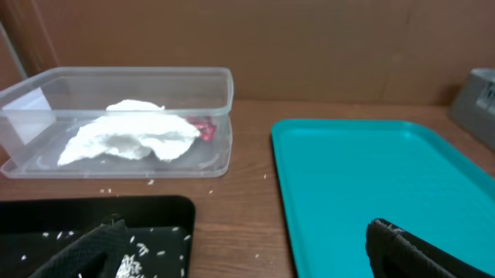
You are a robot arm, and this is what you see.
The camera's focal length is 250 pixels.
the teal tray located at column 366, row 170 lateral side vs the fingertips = right
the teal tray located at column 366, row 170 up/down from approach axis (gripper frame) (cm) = down: 14.0
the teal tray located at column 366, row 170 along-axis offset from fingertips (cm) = 25.6
